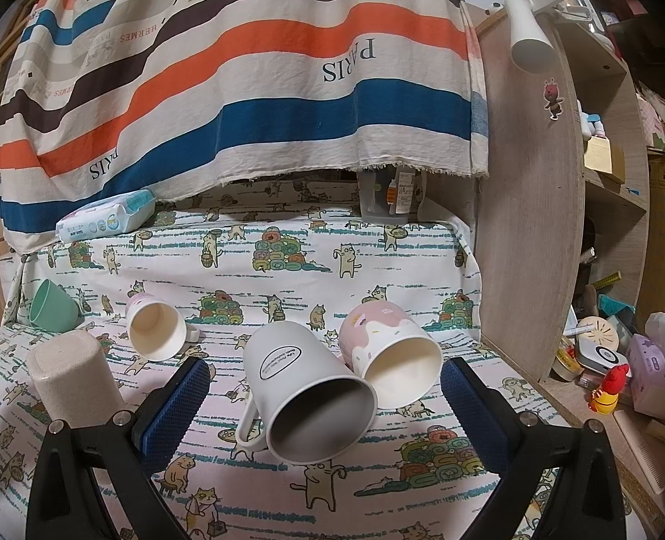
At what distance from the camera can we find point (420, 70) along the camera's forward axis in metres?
0.28

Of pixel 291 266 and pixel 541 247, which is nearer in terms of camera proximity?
pixel 541 247

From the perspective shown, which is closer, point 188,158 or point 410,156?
point 410,156

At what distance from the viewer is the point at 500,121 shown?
29.7 cm

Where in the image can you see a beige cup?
(73,376)

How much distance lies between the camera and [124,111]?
36.8cm

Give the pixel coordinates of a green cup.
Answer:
[53,308]

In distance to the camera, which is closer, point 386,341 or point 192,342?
point 386,341

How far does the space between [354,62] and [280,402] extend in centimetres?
39.3

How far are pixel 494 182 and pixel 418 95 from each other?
163 millimetres

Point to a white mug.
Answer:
(308, 398)

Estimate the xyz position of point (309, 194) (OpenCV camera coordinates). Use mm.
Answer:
(-45, -146, 526)

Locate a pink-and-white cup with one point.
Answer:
(390,357)

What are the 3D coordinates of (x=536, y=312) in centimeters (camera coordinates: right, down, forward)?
(24.5, 4.9, 26.6)

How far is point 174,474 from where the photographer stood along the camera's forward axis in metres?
0.14

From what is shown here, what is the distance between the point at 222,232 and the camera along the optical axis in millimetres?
375

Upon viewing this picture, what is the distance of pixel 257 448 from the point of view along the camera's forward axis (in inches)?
7.06

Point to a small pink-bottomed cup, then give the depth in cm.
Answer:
(157, 330), 32.4 cm

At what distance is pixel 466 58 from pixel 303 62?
24.2cm

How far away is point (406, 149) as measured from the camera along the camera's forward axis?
304 millimetres

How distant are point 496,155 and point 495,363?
28.5cm

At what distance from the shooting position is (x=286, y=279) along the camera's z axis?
0.40 m
